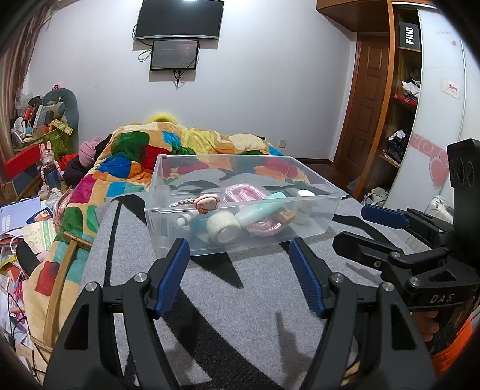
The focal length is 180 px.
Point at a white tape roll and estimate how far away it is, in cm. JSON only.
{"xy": [225, 226], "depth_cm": 19.3}
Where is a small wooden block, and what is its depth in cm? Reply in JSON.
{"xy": [285, 214], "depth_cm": 21.3}
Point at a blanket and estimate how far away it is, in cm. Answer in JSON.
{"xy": [240, 300], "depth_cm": 16.3}
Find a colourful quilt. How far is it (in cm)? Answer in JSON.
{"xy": [135, 156], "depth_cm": 60.9}
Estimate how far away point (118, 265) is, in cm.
16.8
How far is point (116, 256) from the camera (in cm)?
17.9
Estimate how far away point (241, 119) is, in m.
1.77
